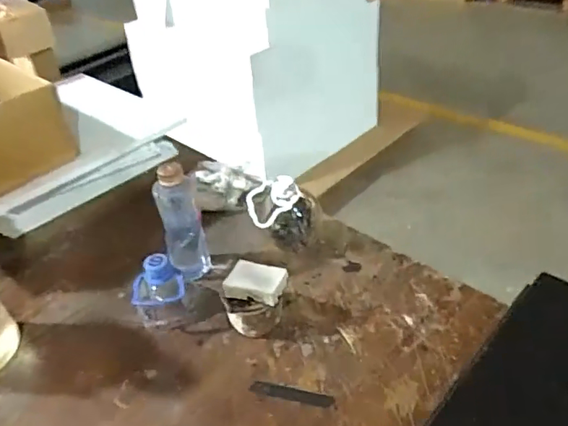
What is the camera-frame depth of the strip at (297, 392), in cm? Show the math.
Edges: (250, 385), (334, 402)
Real size across the line of sight ≈ 10.0 cm
Apparent size = √((334 − 250)² + (402 − 385)²) = 86 px
Focal length ≈ 520 px
Distance = focal length × real size ÷ apparent size = 520 × 10.0 ÷ 86 = 60.5 cm
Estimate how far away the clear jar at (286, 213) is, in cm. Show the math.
Edges: (255, 187), (311, 243)
Real size across the line of sight ≈ 11.9 cm
Apparent size = √((311 − 255)² + (243 − 187)²) = 79 px
Distance = focal length × real size ÷ apparent size = 520 × 11.9 ÷ 79 = 78.3 cm
